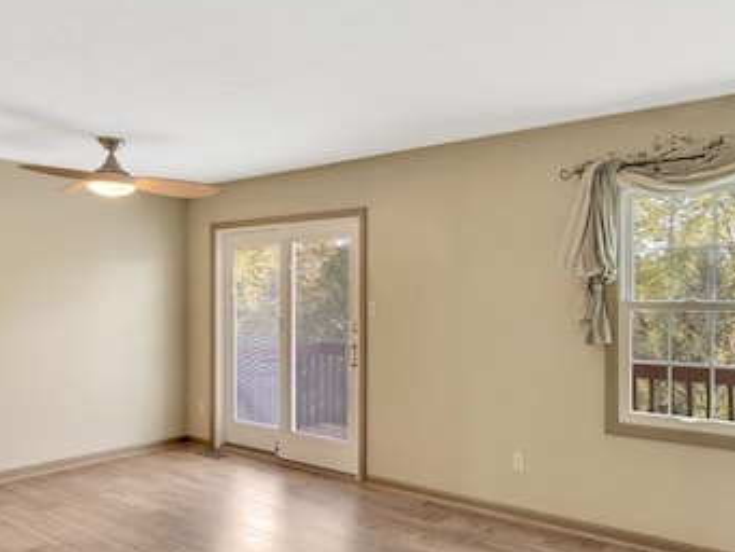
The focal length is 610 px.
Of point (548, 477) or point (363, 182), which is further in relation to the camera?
point (363, 182)

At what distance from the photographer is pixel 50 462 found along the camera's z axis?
18.1ft

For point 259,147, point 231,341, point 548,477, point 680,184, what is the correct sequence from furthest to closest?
point 231,341 > point 259,147 > point 548,477 > point 680,184

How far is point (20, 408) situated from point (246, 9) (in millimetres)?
4355

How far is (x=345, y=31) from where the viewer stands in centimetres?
256

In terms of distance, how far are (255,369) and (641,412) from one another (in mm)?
3646

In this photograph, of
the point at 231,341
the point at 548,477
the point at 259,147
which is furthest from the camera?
the point at 231,341

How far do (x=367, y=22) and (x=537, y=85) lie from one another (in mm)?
1092

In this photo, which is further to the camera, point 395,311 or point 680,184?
point 395,311

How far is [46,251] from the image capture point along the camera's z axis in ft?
18.3

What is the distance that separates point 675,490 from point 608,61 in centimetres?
238

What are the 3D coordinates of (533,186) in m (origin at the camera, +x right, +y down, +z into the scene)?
(1.12, -0.59, 3.95)

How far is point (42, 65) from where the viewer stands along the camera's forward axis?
3.10m

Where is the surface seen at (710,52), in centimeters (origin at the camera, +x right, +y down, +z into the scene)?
(156, -101, 260)

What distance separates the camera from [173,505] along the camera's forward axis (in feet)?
14.7

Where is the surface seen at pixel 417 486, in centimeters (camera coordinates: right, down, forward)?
(39, 158, 450)

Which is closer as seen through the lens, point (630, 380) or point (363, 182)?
point (630, 380)

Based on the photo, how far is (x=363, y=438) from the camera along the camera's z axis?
4.87 meters

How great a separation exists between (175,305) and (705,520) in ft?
17.0

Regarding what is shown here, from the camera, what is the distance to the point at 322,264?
210 inches

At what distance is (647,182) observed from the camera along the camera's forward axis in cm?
335

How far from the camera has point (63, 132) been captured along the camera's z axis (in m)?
4.33

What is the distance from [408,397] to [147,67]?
2.79 meters
